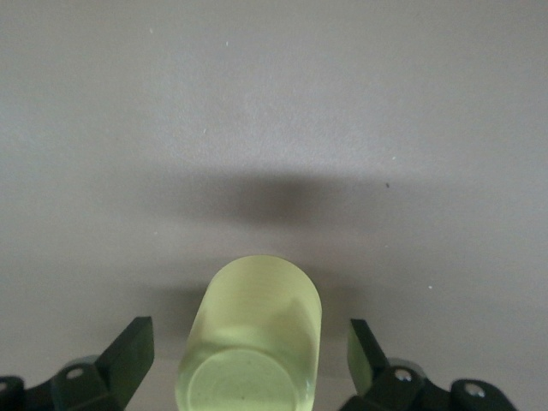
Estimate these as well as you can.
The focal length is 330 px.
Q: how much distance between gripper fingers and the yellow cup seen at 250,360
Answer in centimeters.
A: 4.2 centimeters
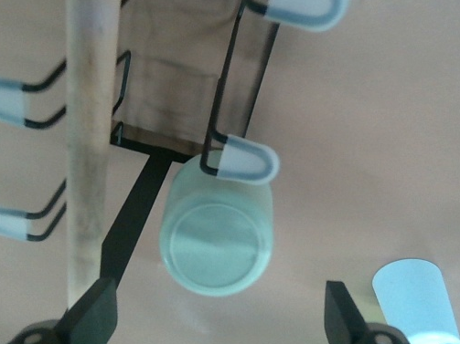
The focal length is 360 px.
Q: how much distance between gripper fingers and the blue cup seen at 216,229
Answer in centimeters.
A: 5.0 centimeters
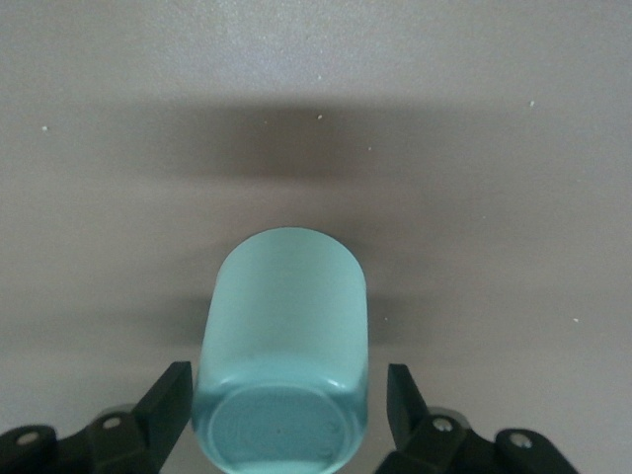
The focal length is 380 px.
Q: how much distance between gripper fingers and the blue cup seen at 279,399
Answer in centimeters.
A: 5.3 centimeters
